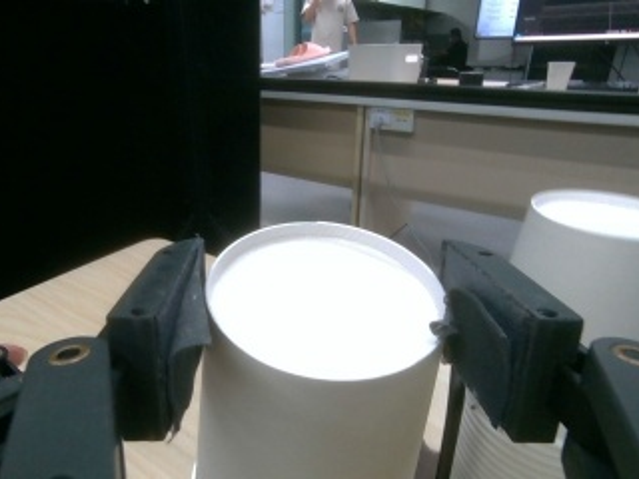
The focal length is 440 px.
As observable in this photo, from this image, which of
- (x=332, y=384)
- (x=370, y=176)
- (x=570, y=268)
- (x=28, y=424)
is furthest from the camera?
(x=370, y=176)

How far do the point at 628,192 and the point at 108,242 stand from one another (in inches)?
62.37

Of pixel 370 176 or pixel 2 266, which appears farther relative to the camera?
pixel 370 176

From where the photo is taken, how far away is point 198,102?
1372 millimetres

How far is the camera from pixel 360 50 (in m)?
1.630

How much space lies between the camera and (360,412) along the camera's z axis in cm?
8.0

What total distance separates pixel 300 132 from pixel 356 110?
0.963ft

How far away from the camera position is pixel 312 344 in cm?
8.4

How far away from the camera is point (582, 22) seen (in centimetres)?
159.2

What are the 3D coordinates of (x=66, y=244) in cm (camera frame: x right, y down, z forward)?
(-75.6, 1.5, 123.4)

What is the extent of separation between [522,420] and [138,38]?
1.508 metres

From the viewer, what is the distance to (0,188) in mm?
1056

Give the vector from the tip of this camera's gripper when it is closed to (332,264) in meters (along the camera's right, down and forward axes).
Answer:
(0.004, 0.000, 0.002)

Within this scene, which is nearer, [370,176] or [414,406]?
[414,406]

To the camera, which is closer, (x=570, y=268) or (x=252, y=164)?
(x=570, y=268)

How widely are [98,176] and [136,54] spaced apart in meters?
0.405

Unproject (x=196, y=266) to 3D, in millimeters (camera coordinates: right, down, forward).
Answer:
(-27, 6, 92)

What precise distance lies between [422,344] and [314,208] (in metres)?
2.381

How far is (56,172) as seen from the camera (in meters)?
1.168

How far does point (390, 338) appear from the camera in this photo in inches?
3.47

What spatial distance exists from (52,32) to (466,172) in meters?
1.359

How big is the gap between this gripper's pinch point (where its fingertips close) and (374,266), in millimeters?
16

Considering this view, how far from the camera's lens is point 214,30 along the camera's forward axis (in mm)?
1298

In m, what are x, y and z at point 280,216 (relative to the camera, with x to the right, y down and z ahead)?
(-0.215, -0.124, 2.352)

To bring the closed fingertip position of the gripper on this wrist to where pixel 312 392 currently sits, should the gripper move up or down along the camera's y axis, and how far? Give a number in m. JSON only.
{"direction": "down", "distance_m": 0.021}

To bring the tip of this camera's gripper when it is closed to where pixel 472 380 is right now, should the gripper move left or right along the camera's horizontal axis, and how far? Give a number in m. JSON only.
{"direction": "right", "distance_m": 0.031}

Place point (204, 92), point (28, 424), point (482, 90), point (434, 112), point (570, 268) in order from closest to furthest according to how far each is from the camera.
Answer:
point (28, 424), point (570, 268), point (482, 90), point (204, 92), point (434, 112)
